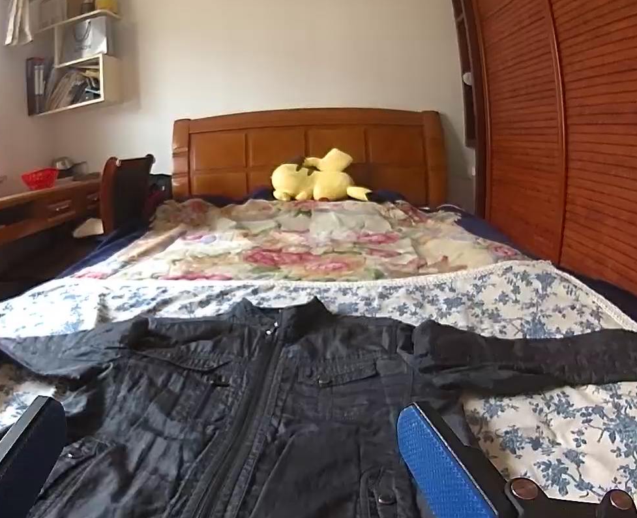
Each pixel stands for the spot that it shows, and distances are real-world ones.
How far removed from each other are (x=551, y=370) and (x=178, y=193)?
77.82 inches

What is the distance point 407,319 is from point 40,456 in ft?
2.394

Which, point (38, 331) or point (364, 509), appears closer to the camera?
point (364, 509)

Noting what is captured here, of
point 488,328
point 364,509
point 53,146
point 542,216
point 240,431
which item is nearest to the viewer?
point 364,509

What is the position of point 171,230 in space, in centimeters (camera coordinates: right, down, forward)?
(-59.6, -12.1, 155.6)

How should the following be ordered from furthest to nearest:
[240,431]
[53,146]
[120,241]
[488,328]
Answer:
1. [53,146]
2. [120,241]
3. [488,328]
4. [240,431]

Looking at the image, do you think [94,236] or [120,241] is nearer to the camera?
[120,241]

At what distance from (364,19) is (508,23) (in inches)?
36.94

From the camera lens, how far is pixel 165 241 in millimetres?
1386

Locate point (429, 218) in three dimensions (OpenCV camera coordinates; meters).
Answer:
(0.500, -0.182, 1.732)

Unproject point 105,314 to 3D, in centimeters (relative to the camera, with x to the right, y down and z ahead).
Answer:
(-44.2, 11.5, 74.8)

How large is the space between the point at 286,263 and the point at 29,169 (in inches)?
70.01

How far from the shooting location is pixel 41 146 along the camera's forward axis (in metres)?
1.940

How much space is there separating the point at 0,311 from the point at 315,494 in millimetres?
859

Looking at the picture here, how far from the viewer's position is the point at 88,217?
1886 millimetres

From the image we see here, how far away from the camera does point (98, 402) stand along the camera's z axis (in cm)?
44.1

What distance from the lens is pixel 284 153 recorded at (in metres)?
2.042

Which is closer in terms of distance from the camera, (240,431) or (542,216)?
(240,431)

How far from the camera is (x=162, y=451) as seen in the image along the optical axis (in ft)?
1.195

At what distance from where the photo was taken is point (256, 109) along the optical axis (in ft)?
6.826

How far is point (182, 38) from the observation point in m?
1.961

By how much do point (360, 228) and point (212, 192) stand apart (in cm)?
88.3

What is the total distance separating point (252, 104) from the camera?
81.58 inches
